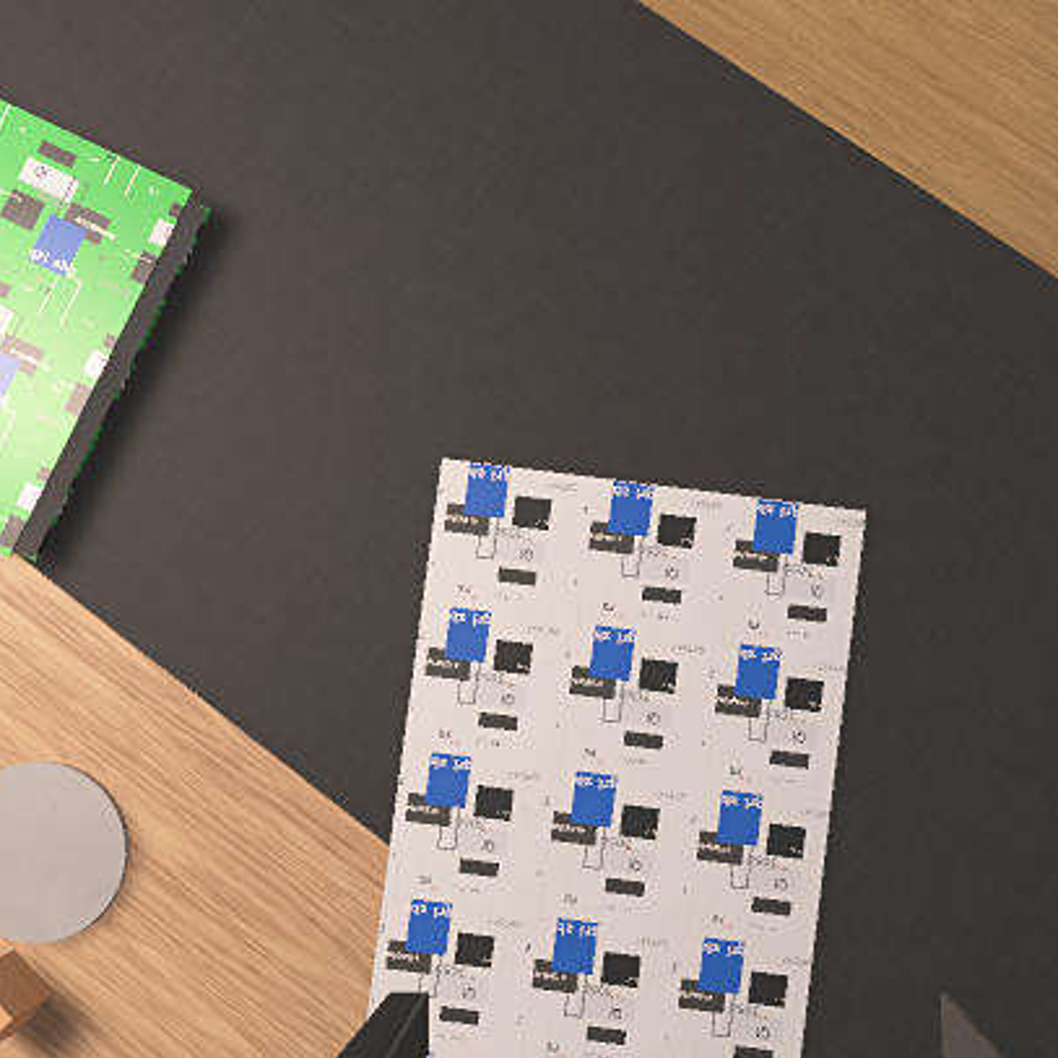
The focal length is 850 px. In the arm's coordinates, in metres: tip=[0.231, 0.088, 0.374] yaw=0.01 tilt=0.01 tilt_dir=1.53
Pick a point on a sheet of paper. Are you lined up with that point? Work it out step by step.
Sheet of paper: pixel (619, 786)
Where the gripper would land: (645, 765)
Error right in the picture ≈ -0.012 m
Error up in the picture ≈ -0.010 m
Picture right, in the arm's axes = (cos(yaw), sin(yaw)) = (cos(0.01), sin(0.01)) = (1.000, 0.010)
Picture up, in the arm's axes = (-sin(yaw), cos(yaw)) = (-0.010, 1.000)
Move = error right × picture right + error up × picture up = -0.012 × (1.000, 0.010) + (-0.010) × (-0.010, 1.000) = (-0.012, -0.010) m
Target = tip + move = (0.231, 0.088) + (-0.012, -0.010) = (0.219, 0.078) m
Distance to move = √((-0.012)² + (-0.010)²) = 0.016 m
Lined up (within 0.02 m)? 0.016 < 0.02, so yes
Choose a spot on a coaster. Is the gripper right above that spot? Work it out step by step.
Coaster: pixel (37, 851)
Where the gripper would land: (645, 765)
Error right in the picture ≈ -0.294 m
Error up in the picture ≈ -0.041 m
Picture right, in the arm's axes = (cos(yaw), sin(yaw)) = (cos(0.01), sin(0.01)) = (1.000, 0.010)
Picture up, in the arm's axes = (-sin(yaw), cos(yaw)) = (-0.010, 1.000)
Move = error right × picture right + error up × picture up = -0.294 × (1.000, 0.010) + (-0.041) × (-0.010, 1.000) = (-0.294, -0.044) m
Target = tip + move = (0.231, 0.088) + (-0.294, -0.044) = (-0.063, 0.044) m
Distance to move = √((-0.294)² + (-0.044)²) = 0.297 m
Lined up (within 0.02 m)? 0.297 ≥ 0.02, so no
